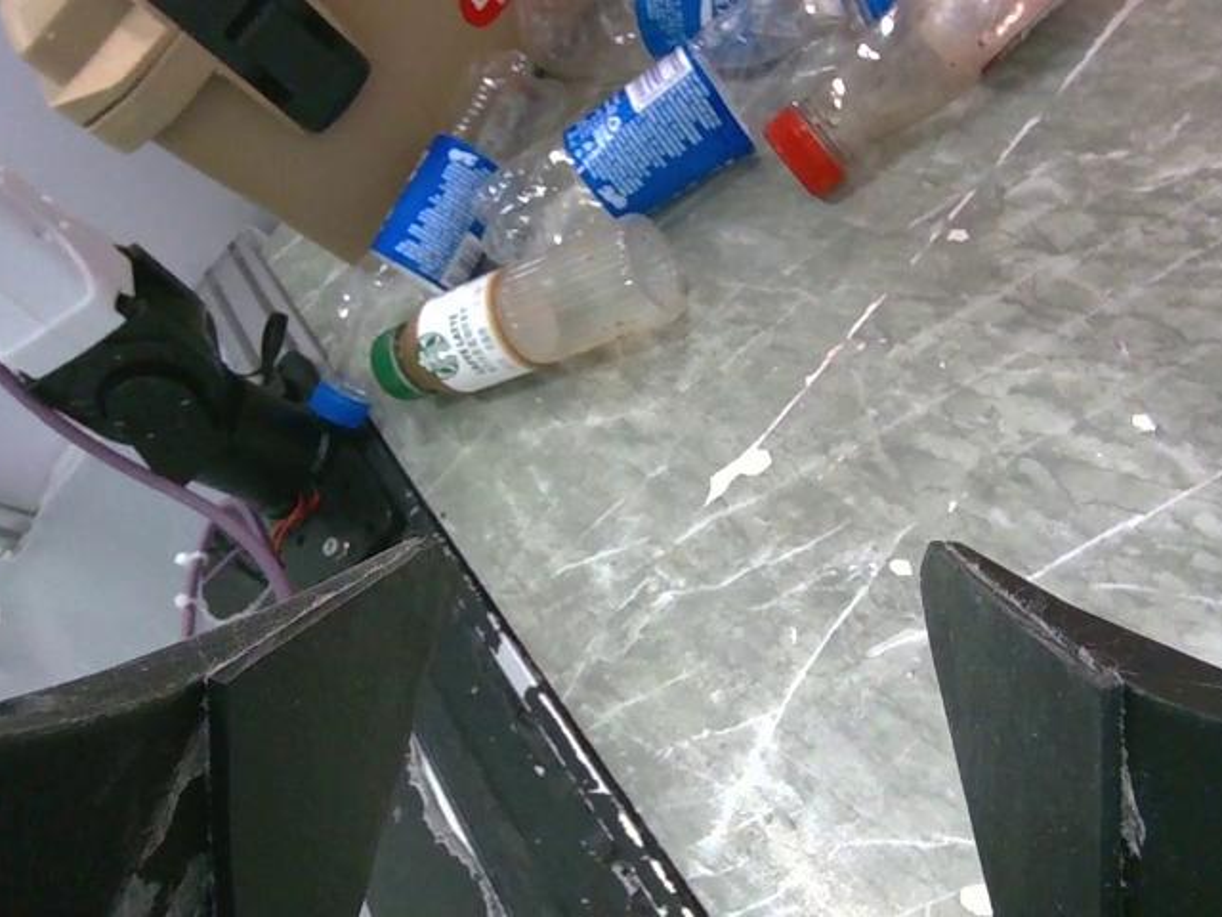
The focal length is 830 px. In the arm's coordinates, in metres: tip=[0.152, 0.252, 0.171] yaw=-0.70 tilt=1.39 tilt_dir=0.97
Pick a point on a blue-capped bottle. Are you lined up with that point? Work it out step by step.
Blue-capped bottle: at (674, 125)
Going straight down, the gripper lands at: (938, 714)
Offset right in the picture ≈ -0.073 m
Offset up in the picture ≈ 0.263 m
Picture right, in the arm's axes = (cos(yaw), sin(yaw)) = (cos(-0.70), sin(-0.70)) = (0.765, -0.644)
Picture up, in the arm's axes = (-sin(yaw), cos(yaw)) = (0.644, 0.765)
Move = offset right · picture right + offset up · picture up = -0.073 · (0.765, -0.644) + 0.263 · (0.644, 0.765) = (0.114, 0.248) m
Goal = tip + move = (0.152, 0.252) + (0.114, 0.248) = (0.266, 0.500) m
Distance to move = √(0.114² + 0.248²) = 0.273 m
Lined up (within 0.02 m)? 0.273 ≥ 0.02, so no
